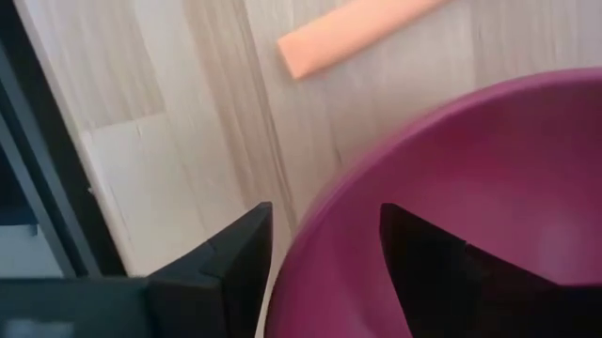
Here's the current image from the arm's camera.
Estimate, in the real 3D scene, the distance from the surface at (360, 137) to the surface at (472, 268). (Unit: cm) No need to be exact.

Around 8 centimetres, point to point.

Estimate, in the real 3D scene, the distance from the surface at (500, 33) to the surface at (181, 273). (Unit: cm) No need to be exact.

Around 15 centimetres, point to point.

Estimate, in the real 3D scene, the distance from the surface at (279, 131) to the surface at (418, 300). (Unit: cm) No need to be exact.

Around 9 centimetres, point to point.

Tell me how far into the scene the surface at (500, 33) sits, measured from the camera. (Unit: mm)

That's 129 millimetres.

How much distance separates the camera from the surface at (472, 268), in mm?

That's 62 millimetres.

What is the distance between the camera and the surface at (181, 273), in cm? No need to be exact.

I'd say 6 centimetres.

